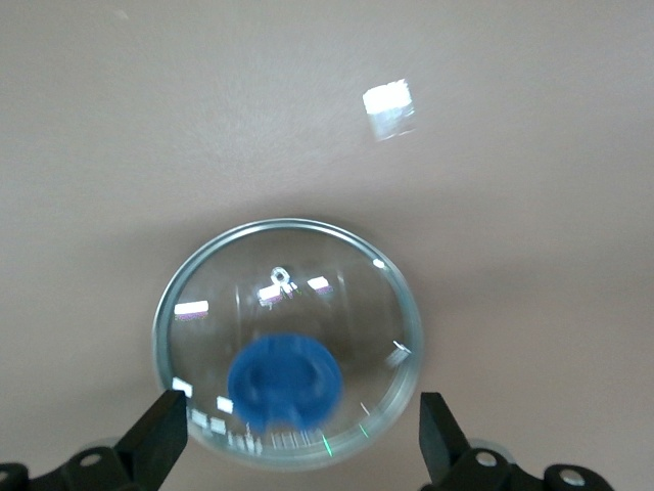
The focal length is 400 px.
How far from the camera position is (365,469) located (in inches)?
11.22

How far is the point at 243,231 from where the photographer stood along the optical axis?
9.73 inches

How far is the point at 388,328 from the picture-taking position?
263mm

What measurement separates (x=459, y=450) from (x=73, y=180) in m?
0.249

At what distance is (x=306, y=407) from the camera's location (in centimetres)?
21.2

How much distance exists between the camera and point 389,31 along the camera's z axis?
0.234 meters

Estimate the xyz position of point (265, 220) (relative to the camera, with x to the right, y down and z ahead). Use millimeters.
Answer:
(-40, -18, 246)

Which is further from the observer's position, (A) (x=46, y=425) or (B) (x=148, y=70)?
(A) (x=46, y=425)

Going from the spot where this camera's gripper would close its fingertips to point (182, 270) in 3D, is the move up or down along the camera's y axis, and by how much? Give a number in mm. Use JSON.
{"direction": "up", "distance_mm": 49}

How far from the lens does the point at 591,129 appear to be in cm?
25.2

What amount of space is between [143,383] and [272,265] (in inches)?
4.66

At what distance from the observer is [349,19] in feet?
0.758

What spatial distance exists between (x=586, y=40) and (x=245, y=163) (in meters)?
0.223

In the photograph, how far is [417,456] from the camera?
11.26 inches

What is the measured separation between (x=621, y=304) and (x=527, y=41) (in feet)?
0.620

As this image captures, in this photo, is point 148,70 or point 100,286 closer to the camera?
point 148,70

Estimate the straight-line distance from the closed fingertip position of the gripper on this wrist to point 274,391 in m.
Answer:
0.051

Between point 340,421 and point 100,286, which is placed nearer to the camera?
point 100,286

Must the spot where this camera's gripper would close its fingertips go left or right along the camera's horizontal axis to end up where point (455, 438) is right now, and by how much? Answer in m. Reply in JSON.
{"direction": "right", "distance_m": 0.047}

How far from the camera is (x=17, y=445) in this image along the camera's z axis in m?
0.264

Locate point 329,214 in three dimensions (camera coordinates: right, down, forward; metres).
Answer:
(0.000, -0.022, 0.250)

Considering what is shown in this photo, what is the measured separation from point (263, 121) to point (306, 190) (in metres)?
0.049

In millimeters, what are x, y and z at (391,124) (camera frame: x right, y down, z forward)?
(38, -77, 243)

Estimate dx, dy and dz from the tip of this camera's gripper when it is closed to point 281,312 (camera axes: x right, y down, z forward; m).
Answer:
(-0.021, -0.022, 0.093)

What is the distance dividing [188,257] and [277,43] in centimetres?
13.9
